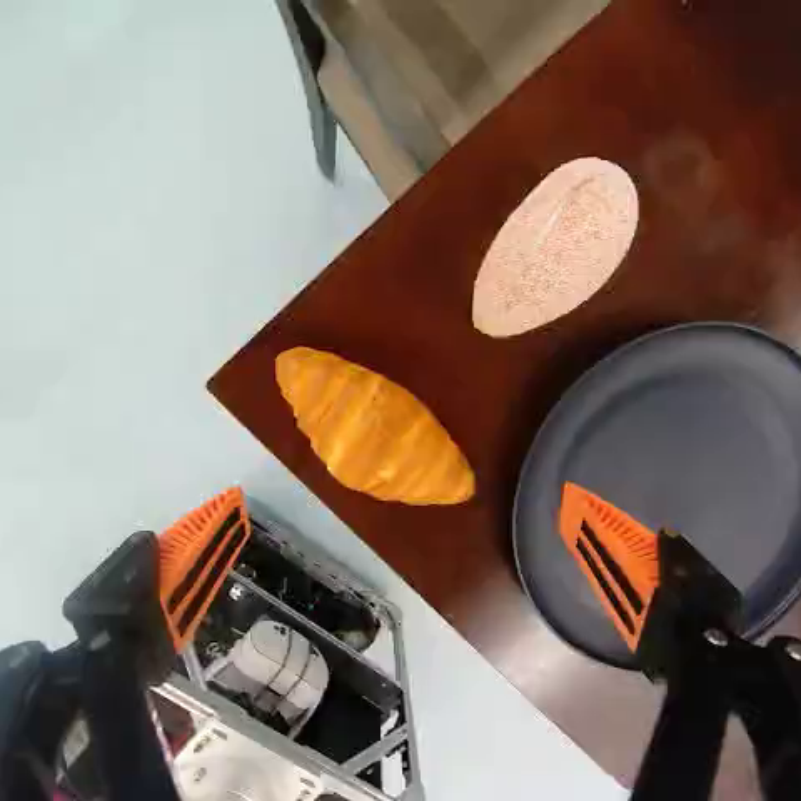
the golden-orange ridged croissant at (381, 443) longest visible dimension	5.1 in
the seeded oval bread roll at (563, 241) width across	2.3 in
width across the golden-orange ridged croissant at (381, 443)	2.5 in
larger camera distance the seeded oval bread roll at (563, 241) or the black plate at (705, 426)	the black plate
distance from camera to the golden-orange ridged croissant at (381, 443)	8.6 in
